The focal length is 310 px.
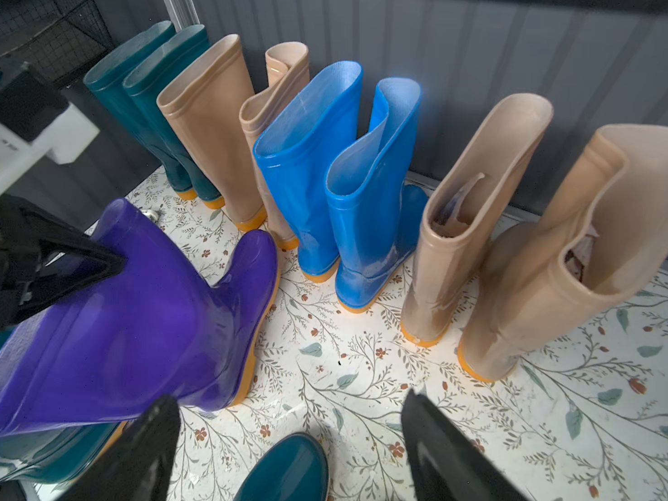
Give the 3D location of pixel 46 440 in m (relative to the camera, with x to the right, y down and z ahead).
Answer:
(-0.311, 0.193, 0.299)

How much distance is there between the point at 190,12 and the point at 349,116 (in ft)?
1.954

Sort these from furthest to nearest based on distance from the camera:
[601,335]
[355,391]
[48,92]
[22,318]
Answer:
[601,335]
[355,391]
[22,318]
[48,92]

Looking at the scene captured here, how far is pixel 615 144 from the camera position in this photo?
0.252 metres

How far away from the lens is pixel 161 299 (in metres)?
0.262

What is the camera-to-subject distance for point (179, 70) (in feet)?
1.369

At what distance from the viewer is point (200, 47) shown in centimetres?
43.9

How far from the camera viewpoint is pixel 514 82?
447mm

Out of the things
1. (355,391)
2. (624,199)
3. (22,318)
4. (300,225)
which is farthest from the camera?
(355,391)

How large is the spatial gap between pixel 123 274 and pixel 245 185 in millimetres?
288

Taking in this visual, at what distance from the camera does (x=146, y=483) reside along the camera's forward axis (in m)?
0.073

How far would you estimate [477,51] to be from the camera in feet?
1.449

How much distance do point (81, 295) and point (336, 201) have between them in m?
0.205

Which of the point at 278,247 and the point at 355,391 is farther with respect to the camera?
the point at 278,247

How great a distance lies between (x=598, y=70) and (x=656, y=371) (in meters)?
0.341

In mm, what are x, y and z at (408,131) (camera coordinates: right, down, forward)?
(66, -103, 289)

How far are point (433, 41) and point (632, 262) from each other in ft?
1.272

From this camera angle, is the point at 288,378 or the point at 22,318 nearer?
the point at 22,318

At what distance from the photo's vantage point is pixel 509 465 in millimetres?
378

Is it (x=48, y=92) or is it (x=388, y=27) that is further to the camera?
(x=388, y=27)

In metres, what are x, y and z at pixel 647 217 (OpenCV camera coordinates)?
(0.193, -0.020, 0.217)

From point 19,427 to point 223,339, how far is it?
192mm

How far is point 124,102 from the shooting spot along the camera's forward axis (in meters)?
0.416
